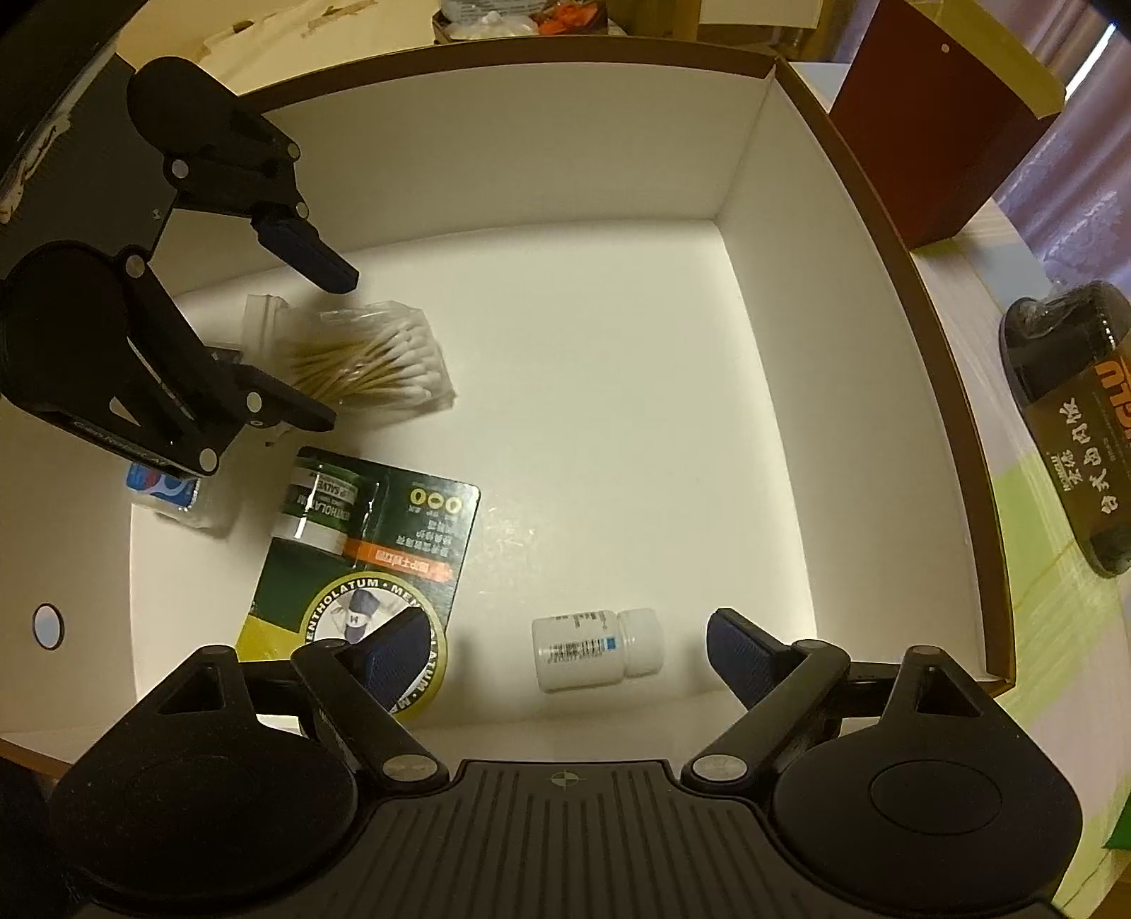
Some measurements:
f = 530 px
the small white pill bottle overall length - 0.05 m
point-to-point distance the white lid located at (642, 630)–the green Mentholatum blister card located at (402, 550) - 0.10 m
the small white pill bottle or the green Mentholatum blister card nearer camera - the small white pill bottle
